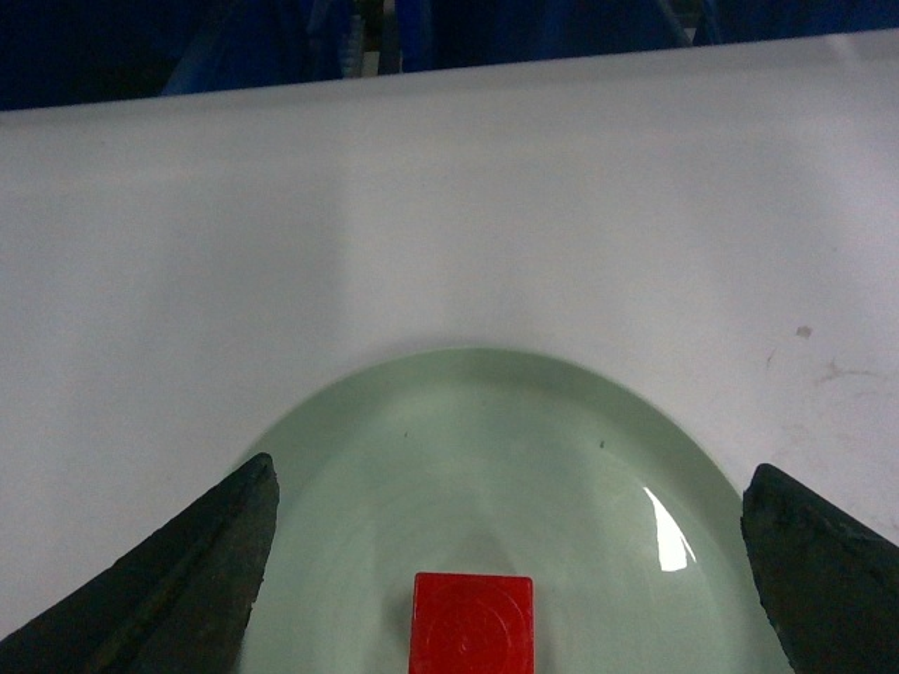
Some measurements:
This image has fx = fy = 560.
Estimate the camera's range to the red block at [472, 621]. 15.2 cm
Need the left-right offset of the pale green plate at [464, 407] wrt the fingertips. Left by 0.8 cm
Should the arm shift up or down, in the image from its camera, to be aimed at the red block at [472, 621]? Down
